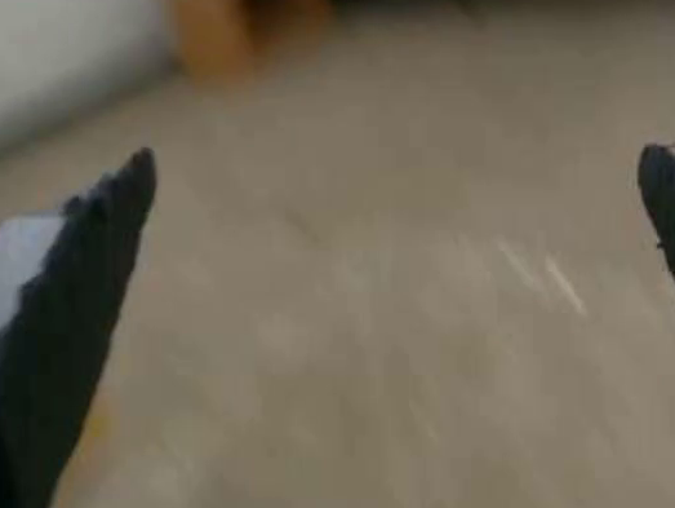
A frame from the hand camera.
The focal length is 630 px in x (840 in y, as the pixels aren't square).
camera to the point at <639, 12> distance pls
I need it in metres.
1.38 m
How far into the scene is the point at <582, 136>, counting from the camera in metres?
1.03 m
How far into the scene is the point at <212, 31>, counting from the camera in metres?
1.83 m
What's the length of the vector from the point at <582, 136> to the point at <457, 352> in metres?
0.46 m
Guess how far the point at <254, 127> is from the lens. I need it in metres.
1.38 m
